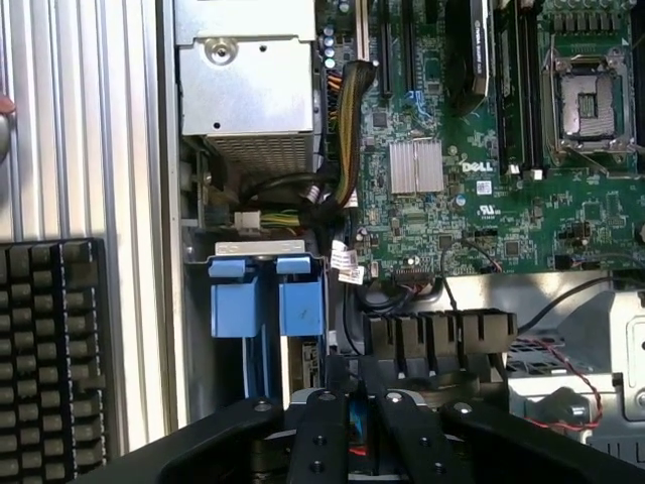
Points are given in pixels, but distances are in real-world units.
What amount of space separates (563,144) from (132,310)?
16.00 inches

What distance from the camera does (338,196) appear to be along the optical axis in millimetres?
266

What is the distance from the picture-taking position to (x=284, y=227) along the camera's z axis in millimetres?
272

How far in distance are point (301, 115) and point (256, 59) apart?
34 mm

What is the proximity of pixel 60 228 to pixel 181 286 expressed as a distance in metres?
0.241

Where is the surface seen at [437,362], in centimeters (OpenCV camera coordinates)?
(7.6, 7.6, 26.1)

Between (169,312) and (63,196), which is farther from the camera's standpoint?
(63,196)

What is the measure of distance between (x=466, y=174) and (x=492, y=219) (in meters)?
0.045

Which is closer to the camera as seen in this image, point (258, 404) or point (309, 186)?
point (258, 404)

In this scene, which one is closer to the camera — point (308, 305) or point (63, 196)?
point (308, 305)

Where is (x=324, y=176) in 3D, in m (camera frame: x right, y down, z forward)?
(0.001, -0.046, 0.262)

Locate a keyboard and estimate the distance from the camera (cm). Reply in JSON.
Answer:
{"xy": [50, 342], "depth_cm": 31.6}

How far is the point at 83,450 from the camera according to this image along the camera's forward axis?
315mm

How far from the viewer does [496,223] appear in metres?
0.342

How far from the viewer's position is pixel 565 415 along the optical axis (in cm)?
20.4

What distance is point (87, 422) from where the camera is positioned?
316 millimetres

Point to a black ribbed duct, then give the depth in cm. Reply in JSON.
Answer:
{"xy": [438, 338], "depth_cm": 26.3}

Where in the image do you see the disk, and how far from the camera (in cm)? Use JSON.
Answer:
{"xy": [300, 309], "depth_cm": 19.8}

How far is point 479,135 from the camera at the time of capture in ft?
1.121

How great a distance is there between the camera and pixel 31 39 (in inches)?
13.96
